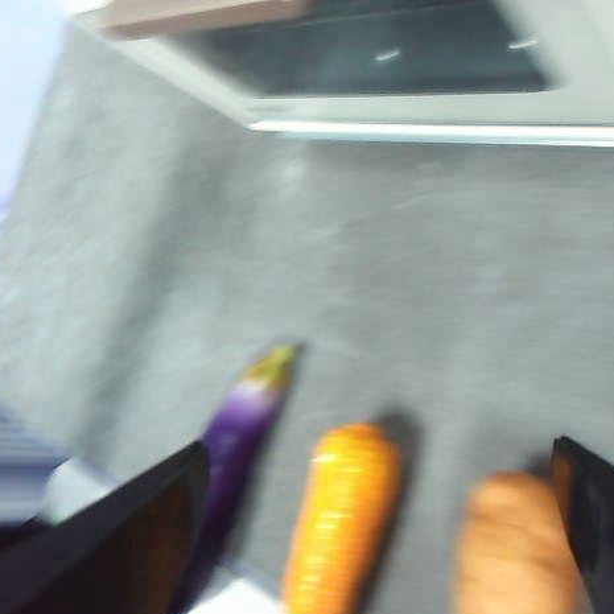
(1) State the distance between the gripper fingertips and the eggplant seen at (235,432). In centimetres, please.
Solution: 30.4cm
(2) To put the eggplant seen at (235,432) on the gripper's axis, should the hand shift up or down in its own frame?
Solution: down
